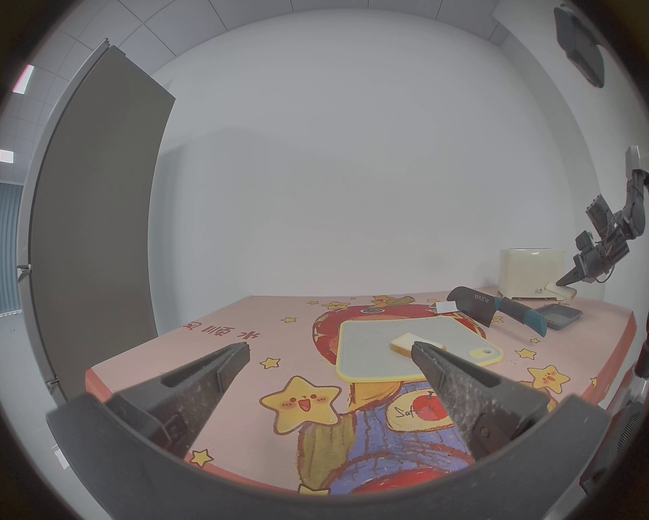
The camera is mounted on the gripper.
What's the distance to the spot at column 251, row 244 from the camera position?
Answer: approximately 0.656 m
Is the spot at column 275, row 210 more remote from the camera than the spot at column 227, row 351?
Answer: yes
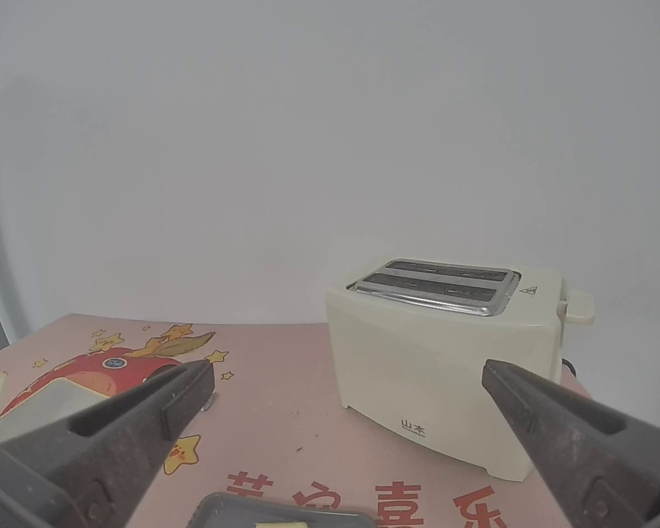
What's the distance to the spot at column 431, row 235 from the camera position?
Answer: approximately 0.455 m
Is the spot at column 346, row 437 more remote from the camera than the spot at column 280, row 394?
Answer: no
